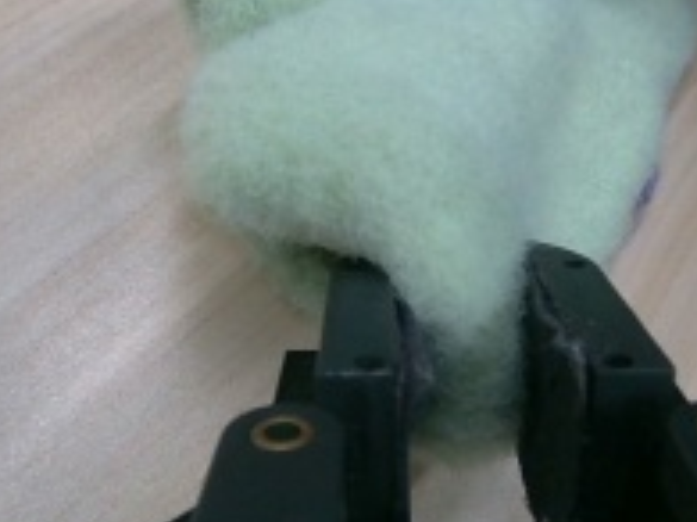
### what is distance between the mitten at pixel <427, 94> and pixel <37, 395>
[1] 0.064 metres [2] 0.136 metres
[1] 0.064 metres

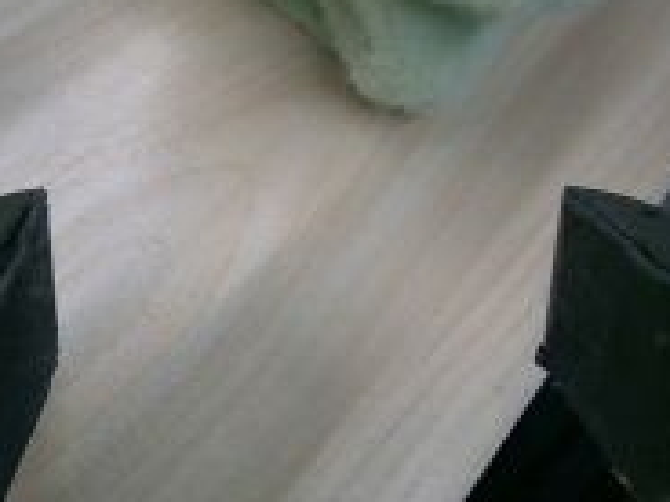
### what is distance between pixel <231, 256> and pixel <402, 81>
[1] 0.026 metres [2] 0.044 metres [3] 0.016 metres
[2] 0.044 metres

